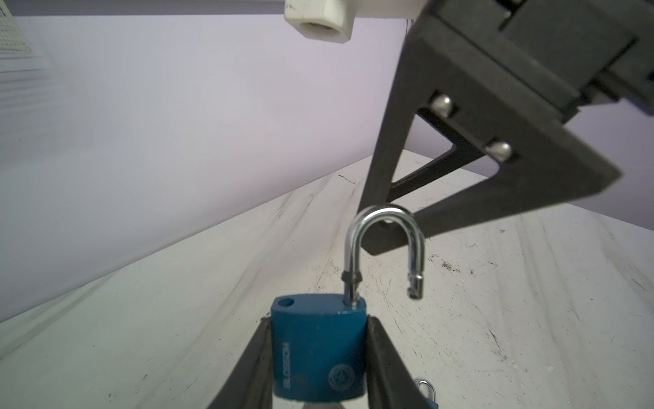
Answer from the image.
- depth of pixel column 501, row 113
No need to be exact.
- Roughly 63 millimetres from the viewpoint.
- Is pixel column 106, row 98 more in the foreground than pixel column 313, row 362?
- No
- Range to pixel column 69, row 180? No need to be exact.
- 362 millimetres, roughly.
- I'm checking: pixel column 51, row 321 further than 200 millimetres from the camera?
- Yes
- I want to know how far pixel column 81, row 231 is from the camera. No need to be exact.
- I'd say 394 millimetres.
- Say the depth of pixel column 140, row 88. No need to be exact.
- 369 millimetres.
